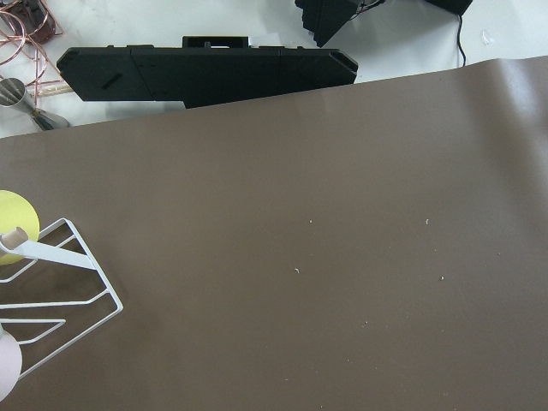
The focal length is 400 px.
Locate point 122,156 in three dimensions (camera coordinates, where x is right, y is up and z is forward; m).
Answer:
(-0.194, 0.066, 0.509)

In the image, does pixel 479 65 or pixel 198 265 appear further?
pixel 479 65

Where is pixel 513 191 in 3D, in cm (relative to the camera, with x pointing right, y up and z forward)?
(31.0, 2.1, 51.6)

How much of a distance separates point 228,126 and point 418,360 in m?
0.37

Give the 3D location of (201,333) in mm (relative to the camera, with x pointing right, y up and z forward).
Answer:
(-84, -146, 462)

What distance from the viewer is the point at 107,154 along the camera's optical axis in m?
0.51

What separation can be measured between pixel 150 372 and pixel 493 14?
79.3 centimetres

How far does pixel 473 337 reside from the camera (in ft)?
1.55

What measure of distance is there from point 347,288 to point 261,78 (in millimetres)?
300

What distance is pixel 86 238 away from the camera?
48.3 centimetres

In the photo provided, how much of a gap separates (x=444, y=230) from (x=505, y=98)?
21.1 centimetres

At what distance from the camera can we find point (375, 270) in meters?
0.49

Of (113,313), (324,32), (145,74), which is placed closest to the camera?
(113,313)

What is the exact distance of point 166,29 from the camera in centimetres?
67.1

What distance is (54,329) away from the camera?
0.46 meters

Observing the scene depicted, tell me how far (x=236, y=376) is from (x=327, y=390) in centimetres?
10.4

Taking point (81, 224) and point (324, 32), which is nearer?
point (81, 224)

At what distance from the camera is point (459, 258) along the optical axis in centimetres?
49.3

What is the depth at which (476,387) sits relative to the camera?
45.9cm

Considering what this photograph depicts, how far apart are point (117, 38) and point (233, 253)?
1.432 feet

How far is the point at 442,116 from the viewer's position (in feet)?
1.76

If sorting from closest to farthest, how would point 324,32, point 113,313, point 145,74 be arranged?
point 113,313 < point 145,74 < point 324,32

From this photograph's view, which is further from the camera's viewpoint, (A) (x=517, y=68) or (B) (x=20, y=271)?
(A) (x=517, y=68)
